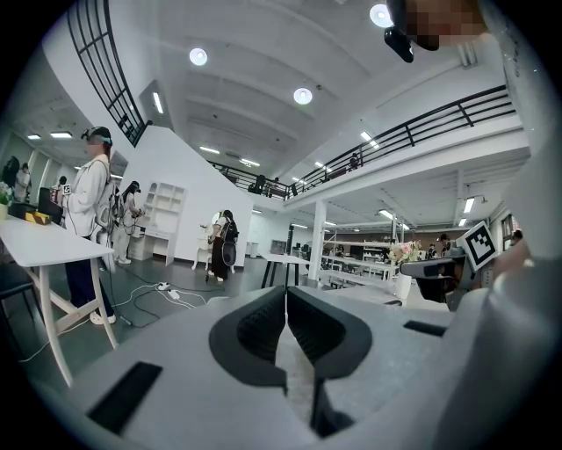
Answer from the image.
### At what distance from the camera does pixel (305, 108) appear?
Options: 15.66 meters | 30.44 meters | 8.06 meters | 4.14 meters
4.14 meters

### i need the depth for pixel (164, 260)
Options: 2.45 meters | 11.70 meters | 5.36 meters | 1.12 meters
2.45 meters

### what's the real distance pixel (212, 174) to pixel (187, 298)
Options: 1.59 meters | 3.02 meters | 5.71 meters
3.02 meters

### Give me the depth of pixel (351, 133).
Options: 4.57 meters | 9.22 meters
4.57 meters

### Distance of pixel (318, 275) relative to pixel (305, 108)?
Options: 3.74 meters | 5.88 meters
5.88 meters

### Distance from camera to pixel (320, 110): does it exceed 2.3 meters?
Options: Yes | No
Yes

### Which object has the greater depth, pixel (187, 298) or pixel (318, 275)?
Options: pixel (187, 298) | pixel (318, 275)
pixel (318, 275)

